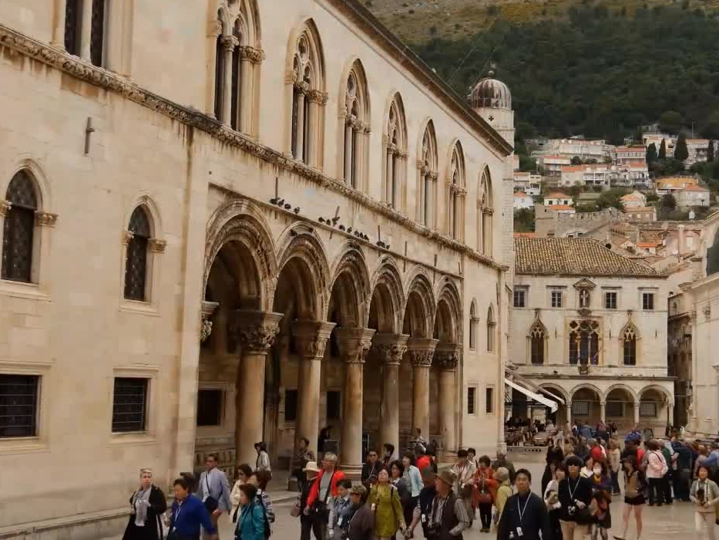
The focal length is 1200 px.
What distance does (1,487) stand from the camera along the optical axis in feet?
52.2

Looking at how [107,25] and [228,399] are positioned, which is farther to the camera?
[228,399]

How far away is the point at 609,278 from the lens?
249 ft

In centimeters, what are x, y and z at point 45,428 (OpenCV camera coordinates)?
(-440, 222, 1690)

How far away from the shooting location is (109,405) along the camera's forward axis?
60.4 feet

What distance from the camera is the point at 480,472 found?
2215 centimetres

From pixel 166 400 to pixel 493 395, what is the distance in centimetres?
2553

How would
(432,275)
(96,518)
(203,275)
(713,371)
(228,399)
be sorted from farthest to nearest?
(713,371)
(432,275)
(228,399)
(203,275)
(96,518)

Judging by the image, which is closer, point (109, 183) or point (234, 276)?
point (109, 183)

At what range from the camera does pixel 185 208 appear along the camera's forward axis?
20.6 meters

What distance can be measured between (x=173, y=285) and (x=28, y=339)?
413 cm

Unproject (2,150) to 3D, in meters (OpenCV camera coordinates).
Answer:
(-4.70, -1.58, 15.94)

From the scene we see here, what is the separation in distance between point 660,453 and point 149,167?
12.6 meters

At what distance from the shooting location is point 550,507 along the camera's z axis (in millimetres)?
16015

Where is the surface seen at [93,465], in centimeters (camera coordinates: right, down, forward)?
(-398, 292, 1807)

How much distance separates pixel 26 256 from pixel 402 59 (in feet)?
58.8

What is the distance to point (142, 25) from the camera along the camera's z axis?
1943 cm

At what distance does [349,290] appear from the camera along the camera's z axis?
96.7 feet

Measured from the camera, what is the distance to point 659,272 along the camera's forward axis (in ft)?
250

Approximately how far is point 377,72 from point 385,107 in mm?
1109

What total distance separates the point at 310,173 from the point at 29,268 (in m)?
10.1

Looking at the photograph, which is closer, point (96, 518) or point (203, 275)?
point (96, 518)

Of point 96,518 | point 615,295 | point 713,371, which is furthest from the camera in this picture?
point 615,295
